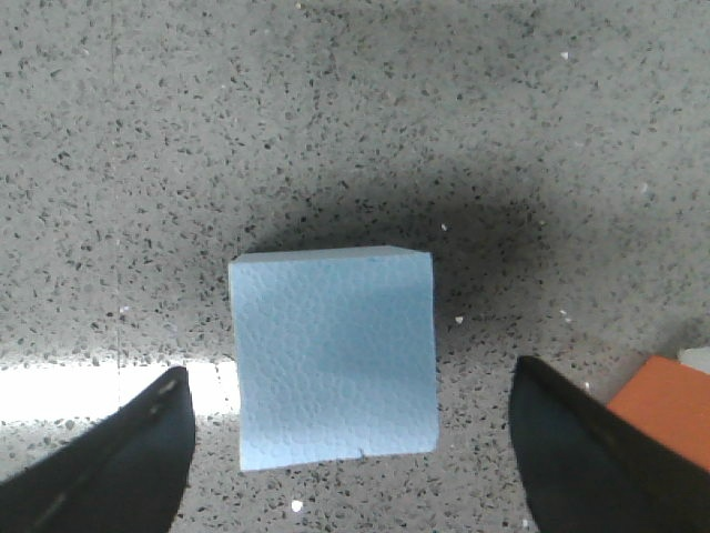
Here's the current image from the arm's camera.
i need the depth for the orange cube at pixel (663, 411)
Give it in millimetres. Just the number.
207

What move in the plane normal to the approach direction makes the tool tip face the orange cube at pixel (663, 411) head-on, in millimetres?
right 114, down 57

